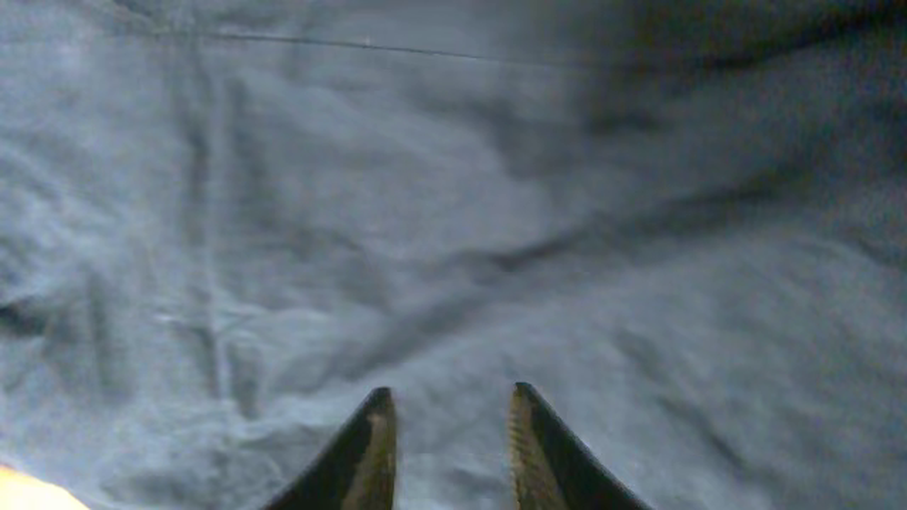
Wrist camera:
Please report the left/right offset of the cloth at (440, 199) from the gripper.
0.4 cm left
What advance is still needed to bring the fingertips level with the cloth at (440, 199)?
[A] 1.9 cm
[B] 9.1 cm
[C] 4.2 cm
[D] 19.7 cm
B
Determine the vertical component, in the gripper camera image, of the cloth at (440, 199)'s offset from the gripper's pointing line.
1.9 cm up
